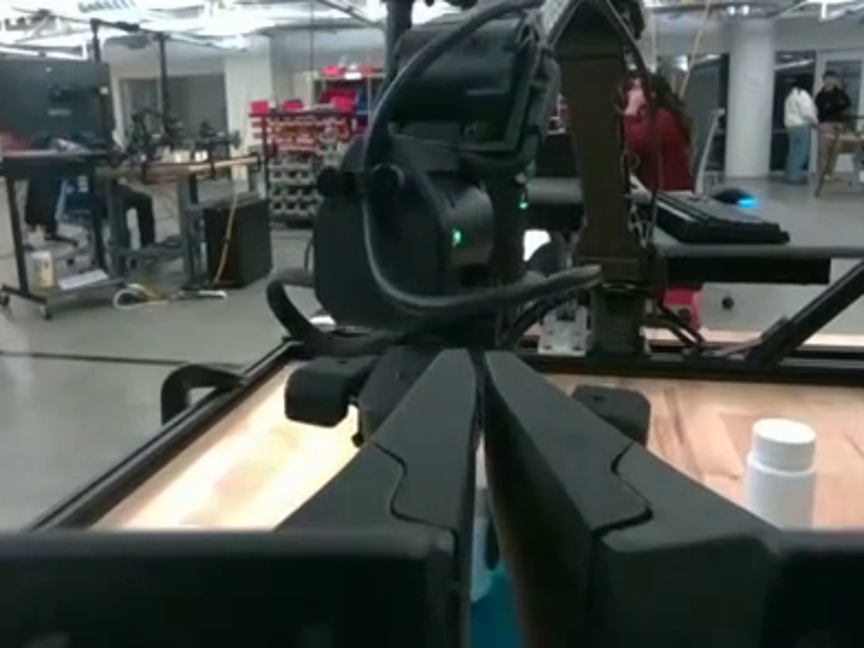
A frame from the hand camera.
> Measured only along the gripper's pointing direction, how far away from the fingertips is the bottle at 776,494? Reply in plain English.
Looking down the gripper's axis, the fingertips are behind the bottle at 776,494 by 10.6 inches.
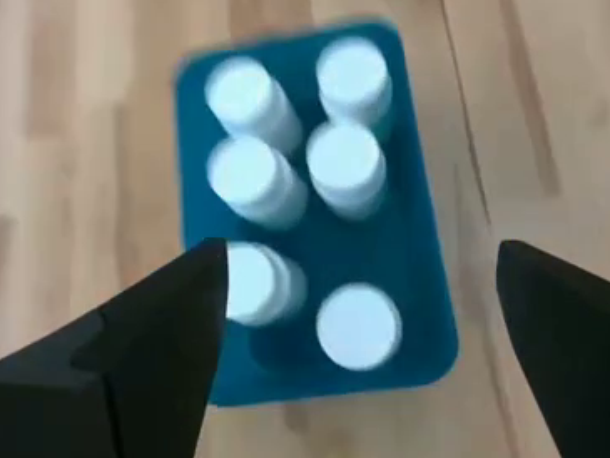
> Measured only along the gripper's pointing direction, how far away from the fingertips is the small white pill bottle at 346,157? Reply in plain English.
Looking down the gripper's axis, the fingertips are behind the small white pill bottle at 346,157 by 6.0 inches.
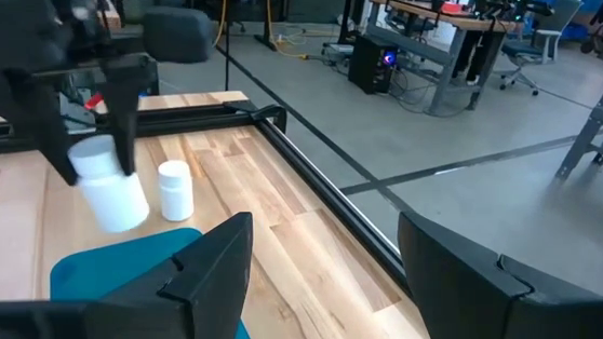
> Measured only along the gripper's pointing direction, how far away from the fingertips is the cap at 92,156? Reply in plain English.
Looking down the gripper's axis, the fingertips are behind the cap at 92,156 by 5.4 inches.
